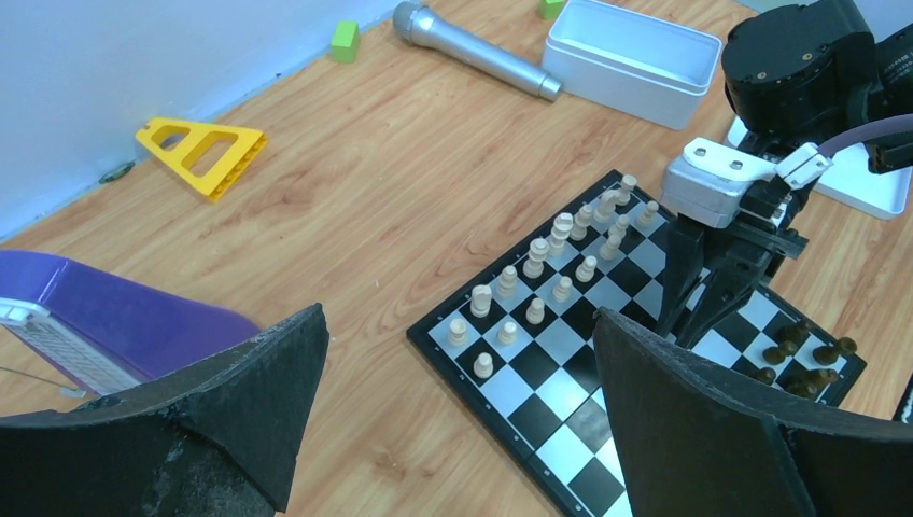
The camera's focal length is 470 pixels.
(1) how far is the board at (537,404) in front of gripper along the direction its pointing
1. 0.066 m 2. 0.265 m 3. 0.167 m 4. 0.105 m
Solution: 1. 0.066 m
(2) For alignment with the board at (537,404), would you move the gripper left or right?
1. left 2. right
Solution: 2. right
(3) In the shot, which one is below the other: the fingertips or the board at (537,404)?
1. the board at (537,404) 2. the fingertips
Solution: 1. the board at (537,404)
